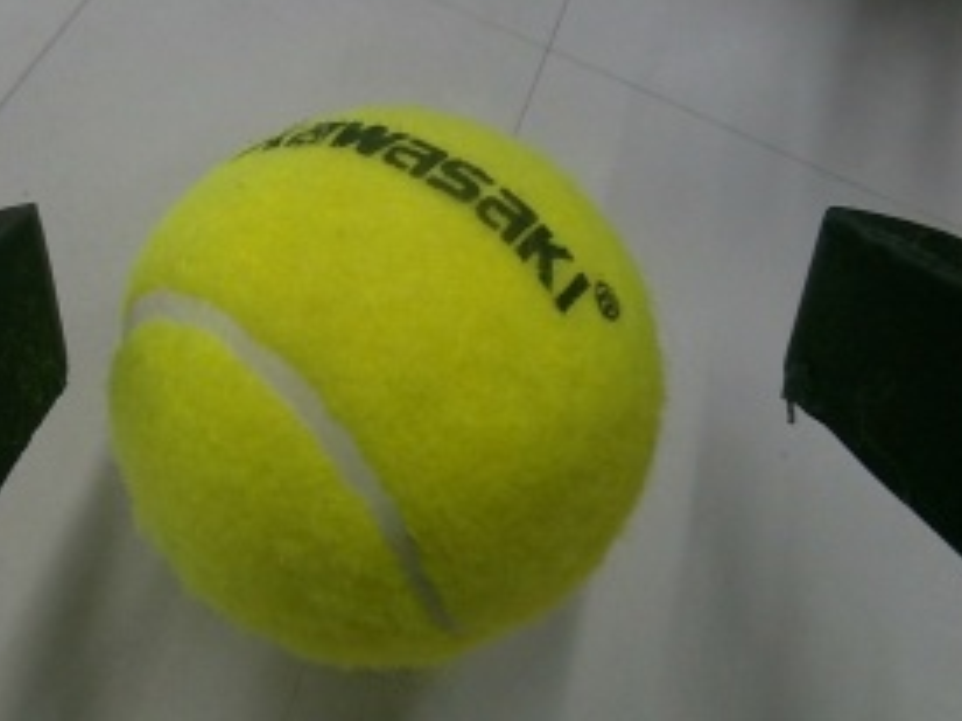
Looking at the ball located at <390, 390>, how wide is it?
roughly 2.2 in
Camera distance of the ball located at <390, 390>?
About 2.6 in from the camera.
